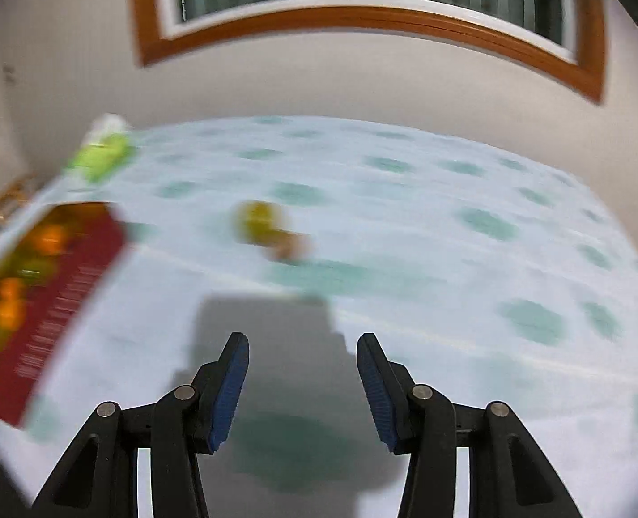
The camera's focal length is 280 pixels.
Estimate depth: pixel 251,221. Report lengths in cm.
21.3 cm
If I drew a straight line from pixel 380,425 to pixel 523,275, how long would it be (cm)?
21.3 cm
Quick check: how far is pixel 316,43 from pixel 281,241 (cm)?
66.9 cm
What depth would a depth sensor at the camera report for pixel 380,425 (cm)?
7.6 cm
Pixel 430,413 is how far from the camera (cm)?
6.5 cm
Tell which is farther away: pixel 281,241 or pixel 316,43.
pixel 316,43
